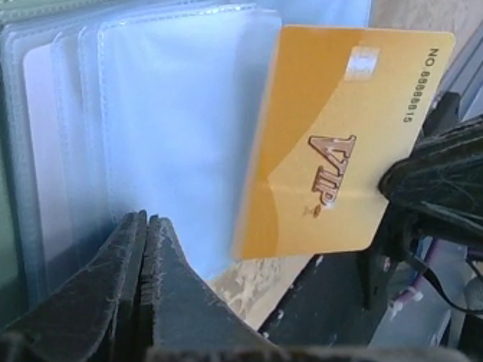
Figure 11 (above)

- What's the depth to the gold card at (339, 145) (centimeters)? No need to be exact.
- 18 cm.
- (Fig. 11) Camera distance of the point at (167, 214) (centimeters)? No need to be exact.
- 16 cm.
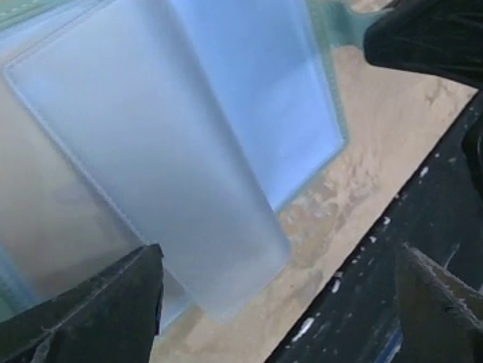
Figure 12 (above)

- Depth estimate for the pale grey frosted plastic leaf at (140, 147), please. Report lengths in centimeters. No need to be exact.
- 16 cm.
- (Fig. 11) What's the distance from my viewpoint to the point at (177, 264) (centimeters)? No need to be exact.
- 11 cm.
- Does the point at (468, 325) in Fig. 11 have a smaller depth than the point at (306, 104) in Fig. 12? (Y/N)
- N.
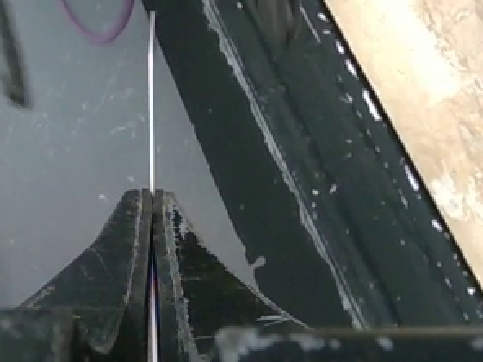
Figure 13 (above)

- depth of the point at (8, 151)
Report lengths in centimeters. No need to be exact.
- 53 cm.
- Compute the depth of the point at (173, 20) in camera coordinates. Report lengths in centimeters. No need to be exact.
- 42 cm.
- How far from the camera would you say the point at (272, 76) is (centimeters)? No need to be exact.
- 38 cm.
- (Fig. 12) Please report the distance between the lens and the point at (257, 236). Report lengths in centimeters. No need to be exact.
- 20 cm.
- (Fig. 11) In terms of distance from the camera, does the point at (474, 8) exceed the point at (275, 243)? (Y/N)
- Y.
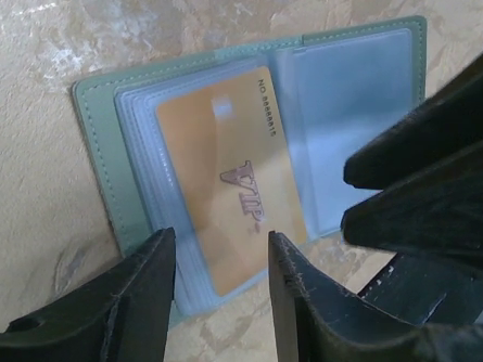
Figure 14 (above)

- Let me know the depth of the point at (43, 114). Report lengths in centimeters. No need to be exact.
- 14 cm.
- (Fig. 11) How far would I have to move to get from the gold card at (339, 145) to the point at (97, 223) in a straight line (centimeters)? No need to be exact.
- 8 cm.
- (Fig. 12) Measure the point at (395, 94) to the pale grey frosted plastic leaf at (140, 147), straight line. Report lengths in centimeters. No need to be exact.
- 15 cm.
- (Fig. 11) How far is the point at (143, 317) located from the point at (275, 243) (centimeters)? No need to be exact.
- 12 cm.
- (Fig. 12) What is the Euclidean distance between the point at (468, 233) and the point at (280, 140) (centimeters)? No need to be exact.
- 18 cm.
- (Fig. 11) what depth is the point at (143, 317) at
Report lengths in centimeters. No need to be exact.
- 8 cm.
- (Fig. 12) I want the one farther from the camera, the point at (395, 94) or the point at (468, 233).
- The point at (468, 233).
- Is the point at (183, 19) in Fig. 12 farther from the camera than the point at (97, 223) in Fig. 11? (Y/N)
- Y.
